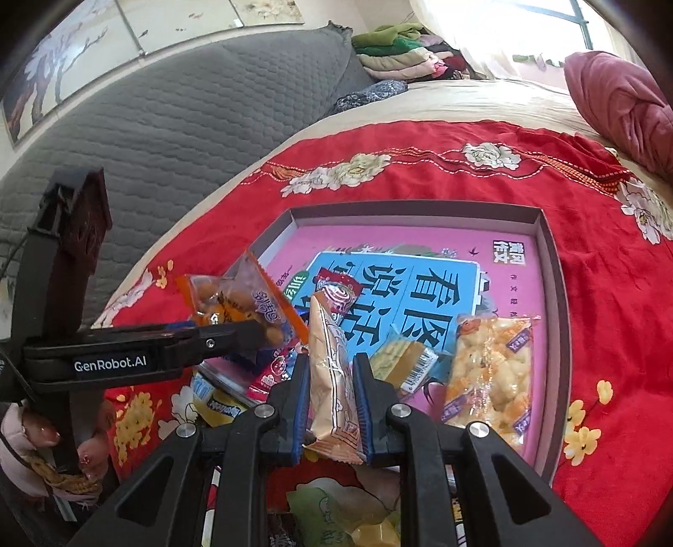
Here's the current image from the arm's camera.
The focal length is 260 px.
1. Please estimate how far the puffed-snack bag near <490, 375> lies from the point at <417, 100>. Tell me briefly.
Straight-line distance, the puffed-snack bag near <490, 375> to the point at <417, 100>: 41 inches.
2. distance camera the puffed-snack bag near <490, 375>
Tell me briefly.
From the lens, the puffed-snack bag near <490, 375> is about 4 inches away.
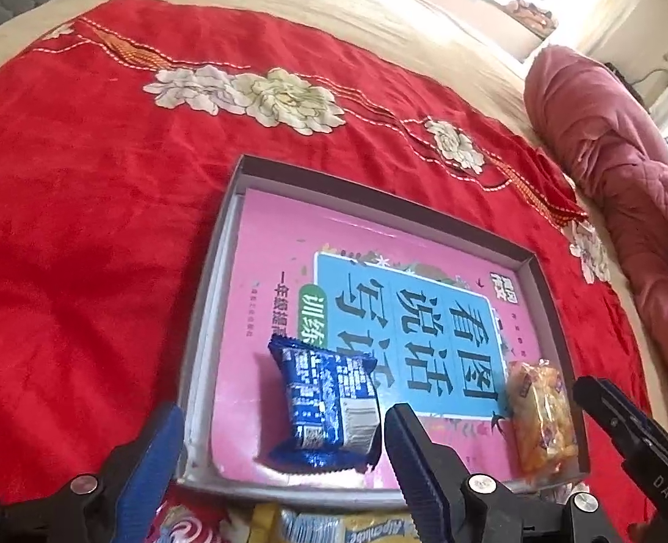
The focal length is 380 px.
3. Please estimate how far the blue snack packet near <325, 411> lies from the grey shallow box near <206, 314>. Tell me briefly.
Straight-line distance, the blue snack packet near <325, 411> to the grey shallow box near <206, 314>: 3 inches.
4. distance camera the yellow Alpenliebe pack near <349, 532>
Tell me briefly.
From the lens, the yellow Alpenliebe pack near <349, 532> is about 6 inches away.
